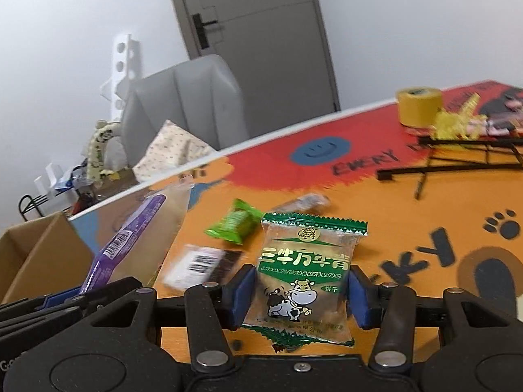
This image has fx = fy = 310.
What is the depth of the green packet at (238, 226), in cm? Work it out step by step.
Physical size ≈ 3.2 cm
Edge pixels: (225, 215), (248, 235)
Size in pixels = √((248 - 225)² + (235 - 215)²) = 30 px
Depth = focal length × physical size / size in pixels = 310 × 3.2 / 30 = 33.1 cm
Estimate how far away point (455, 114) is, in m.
0.381
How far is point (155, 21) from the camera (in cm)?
144.9
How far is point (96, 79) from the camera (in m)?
1.492
